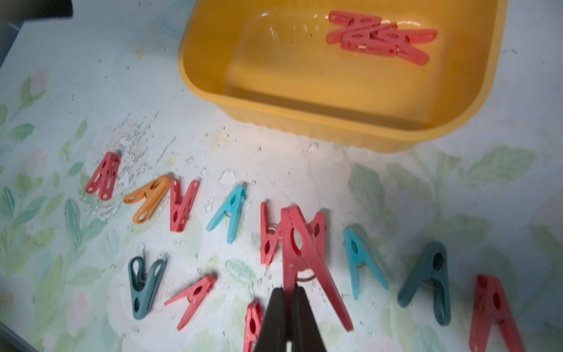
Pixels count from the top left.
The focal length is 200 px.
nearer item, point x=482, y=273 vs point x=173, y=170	point x=482, y=273
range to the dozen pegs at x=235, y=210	20.4 centimeters
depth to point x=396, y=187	19.0 centimeters
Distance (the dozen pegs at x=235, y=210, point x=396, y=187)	16.0 centimeters
